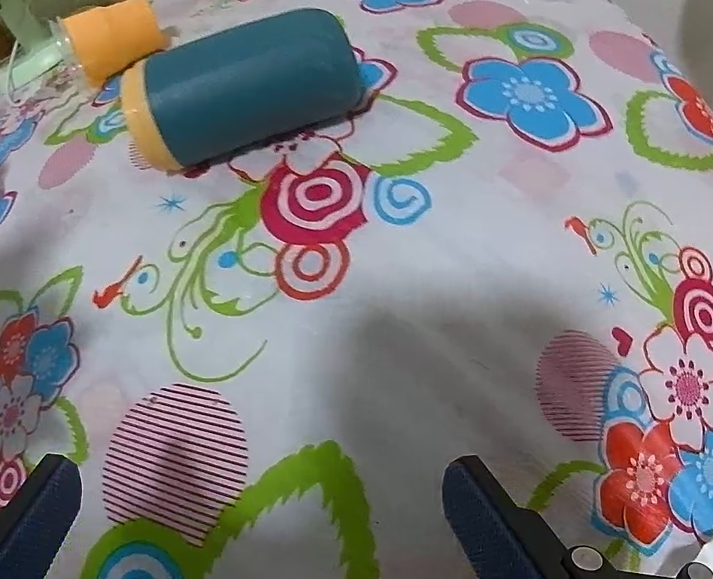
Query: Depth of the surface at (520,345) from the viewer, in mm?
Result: 147 mm.
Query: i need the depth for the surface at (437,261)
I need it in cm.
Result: 17.0 cm.
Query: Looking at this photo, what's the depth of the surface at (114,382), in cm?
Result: 16.2 cm.
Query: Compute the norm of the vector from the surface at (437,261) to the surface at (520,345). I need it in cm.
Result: 4.4 cm.
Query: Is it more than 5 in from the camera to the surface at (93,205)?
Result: Yep.
